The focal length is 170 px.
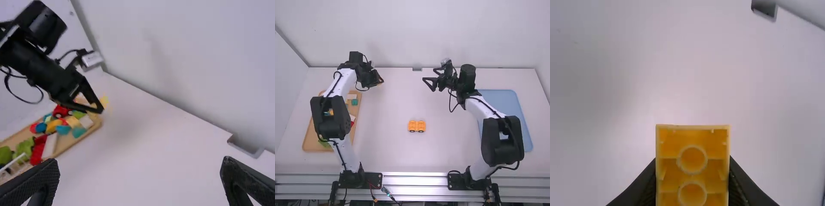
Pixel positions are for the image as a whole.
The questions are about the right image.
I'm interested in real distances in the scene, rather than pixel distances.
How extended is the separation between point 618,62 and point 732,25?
0.608 ft

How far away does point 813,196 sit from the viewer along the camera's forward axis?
47.3 centimetres

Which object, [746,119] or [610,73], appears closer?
[610,73]

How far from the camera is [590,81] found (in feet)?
0.60

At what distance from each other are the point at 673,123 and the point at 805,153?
0.38m

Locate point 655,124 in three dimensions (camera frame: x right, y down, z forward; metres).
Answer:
(-0.048, 0.027, 0.225)

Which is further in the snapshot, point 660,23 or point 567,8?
point 660,23

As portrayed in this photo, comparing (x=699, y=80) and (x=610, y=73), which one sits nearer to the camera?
(x=610, y=73)

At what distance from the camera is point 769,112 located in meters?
0.34

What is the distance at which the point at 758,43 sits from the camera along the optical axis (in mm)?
299

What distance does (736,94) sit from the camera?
0.29 meters

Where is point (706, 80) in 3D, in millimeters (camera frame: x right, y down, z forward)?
(23, -37, 256)

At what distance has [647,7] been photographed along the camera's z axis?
203 mm

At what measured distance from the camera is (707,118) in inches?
10.42

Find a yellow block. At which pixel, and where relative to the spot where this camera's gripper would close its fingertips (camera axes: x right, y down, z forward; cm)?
[692,169], offset (0.0, -0.9, -2.9)

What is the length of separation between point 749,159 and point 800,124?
0.17 meters

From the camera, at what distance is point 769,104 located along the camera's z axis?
1.095ft

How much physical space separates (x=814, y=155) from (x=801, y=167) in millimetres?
62
